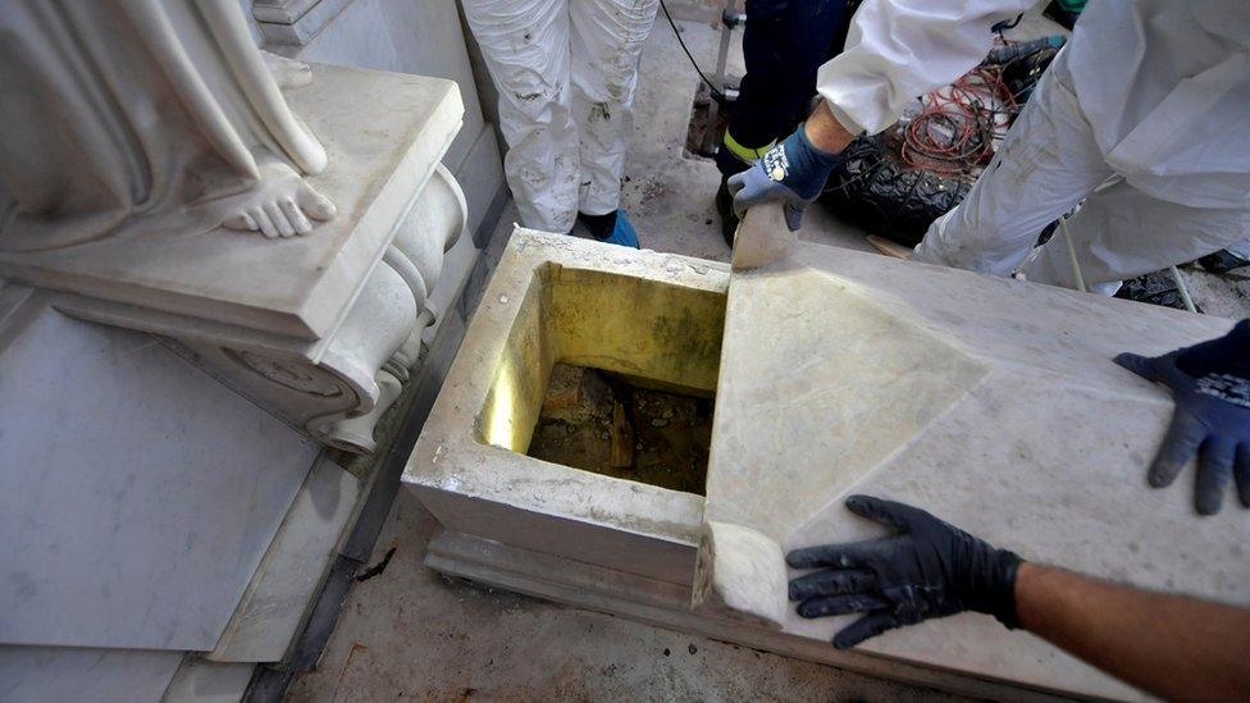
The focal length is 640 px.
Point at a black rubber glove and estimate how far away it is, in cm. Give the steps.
Pixel: (903, 575)
Edge pixels: (790, 583), (1018, 567)
Size in pixels = √((1018 − 790)² + (583 − 567)²) = 229 px
Real size ≈ 20.8 cm
Depth = focal length × real size / size in pixels = 640 × 20.8 / 229 = 58.1 cm
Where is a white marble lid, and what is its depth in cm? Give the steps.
Pixel: (950, 442)
Edge pixels: (720, 380), (1246, 519)
Size in pixels = √((1246 − 720)² + (519 − 380)²) = 544 px
Real size ≈ 53.4 cm
Depth = focal length × real size / size in pixels = 640 × 53.4 / 544 = 62.8 cm
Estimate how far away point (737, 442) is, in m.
0.678
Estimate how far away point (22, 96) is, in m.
0.486
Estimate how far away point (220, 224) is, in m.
0.592
